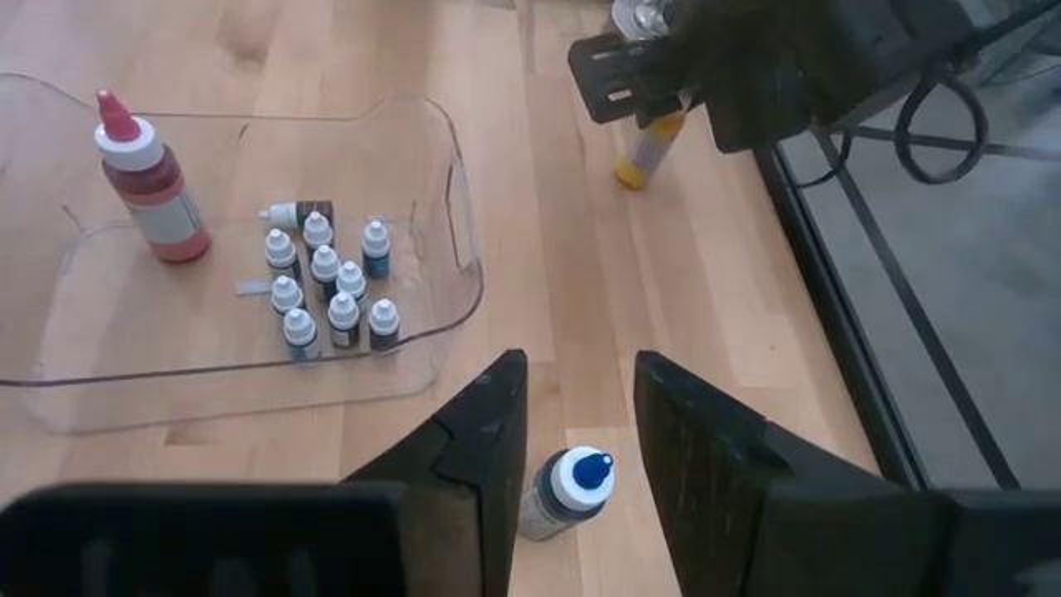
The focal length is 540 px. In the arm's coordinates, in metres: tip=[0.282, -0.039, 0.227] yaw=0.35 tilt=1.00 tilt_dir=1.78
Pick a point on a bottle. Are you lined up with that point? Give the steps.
Bottle: pixel (141, 168)
Going straight down, the gripper lands at: (459, 575)
Gap right in the picture: about -0.195 m
Gap up in the picture: about 0.172 m
Picture right, in the arm's axes = (cos(yaw), sin(yaw)) = (cos(0.35), sin(0.35)) = (0.939, 0.343)
Picture up, in the arm's axes = (-sin(yaw), cos(yaw)) = (-0.343, 0.939)
Move = gap right * picture right + gap up * picture up = -0.195 * (0.939, 0.343) + 0.172 * (-0.343, 0.939) = (-0.242, 0.095) m
Goal = tip + move = (0.282, -0.039) + (-0.242, 0.095) = (0.040, 0.056) m
Length of the move = sqrt((-0.242)^2 + 0.095^2) = 0.260 m
Lined up (within 0.02 m)? 0.260 >= 0.02, so no
